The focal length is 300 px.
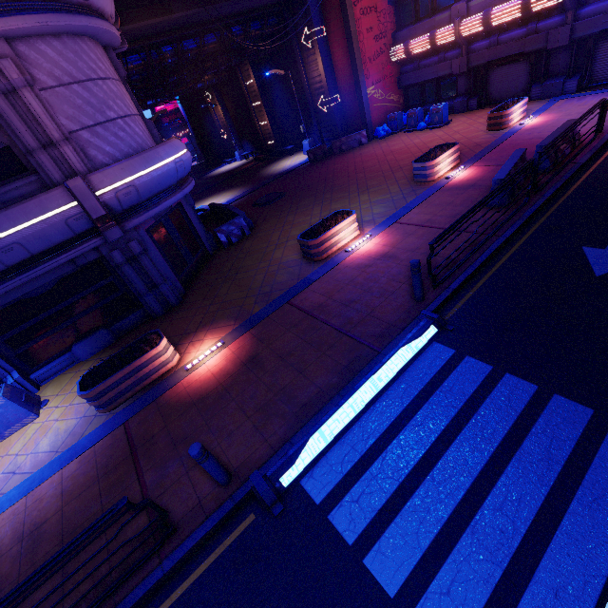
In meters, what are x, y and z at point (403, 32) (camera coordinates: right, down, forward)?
(6.55, -17.90, 20.06)

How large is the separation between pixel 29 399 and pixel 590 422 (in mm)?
12536

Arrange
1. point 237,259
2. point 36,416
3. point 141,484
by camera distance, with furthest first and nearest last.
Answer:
point 237,259 > point 36,416 > point 141,484

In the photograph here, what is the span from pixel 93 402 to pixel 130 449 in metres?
1.74

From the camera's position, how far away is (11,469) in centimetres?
705

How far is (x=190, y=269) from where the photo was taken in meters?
12.4

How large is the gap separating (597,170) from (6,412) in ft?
60.8

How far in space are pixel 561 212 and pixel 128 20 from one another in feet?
62.8

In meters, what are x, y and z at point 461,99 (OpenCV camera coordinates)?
(10.21, -13.29, 19.73)

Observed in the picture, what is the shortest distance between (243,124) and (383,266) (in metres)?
31.8

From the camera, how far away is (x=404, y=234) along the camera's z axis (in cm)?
991

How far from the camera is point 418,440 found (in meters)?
4.91

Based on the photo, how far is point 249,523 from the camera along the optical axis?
4730 millimetres

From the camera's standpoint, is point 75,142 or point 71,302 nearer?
point 75,142

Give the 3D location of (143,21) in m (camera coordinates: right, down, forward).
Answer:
(-7.45, -13.16, 14.16)

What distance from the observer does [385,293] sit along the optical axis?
7.83 metres

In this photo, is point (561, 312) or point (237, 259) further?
point (237, 259)

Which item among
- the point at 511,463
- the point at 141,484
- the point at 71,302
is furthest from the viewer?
the point at 71,302

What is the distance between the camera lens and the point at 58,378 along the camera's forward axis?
31.6ft

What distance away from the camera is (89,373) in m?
7.72

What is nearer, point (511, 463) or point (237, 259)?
point (511, 463)

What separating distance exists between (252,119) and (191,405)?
32645 mm

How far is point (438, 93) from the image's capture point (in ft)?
68.9
